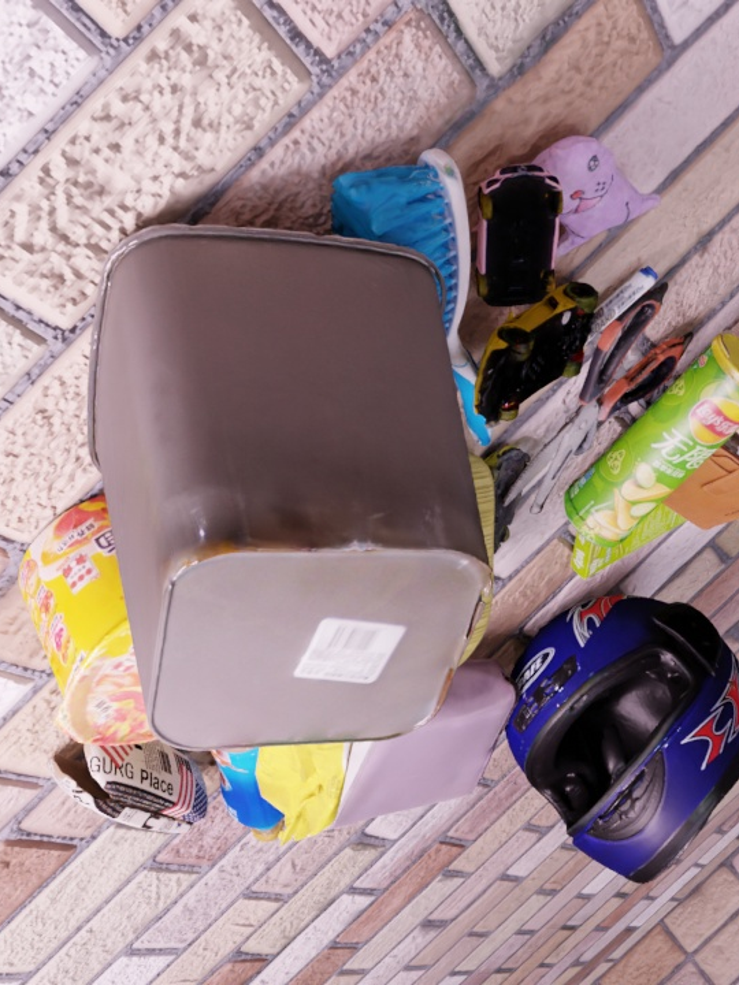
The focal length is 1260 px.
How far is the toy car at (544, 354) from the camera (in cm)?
89.7
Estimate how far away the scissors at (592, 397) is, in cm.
103.7
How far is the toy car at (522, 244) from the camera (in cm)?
82.2
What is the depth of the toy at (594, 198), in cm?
84.0
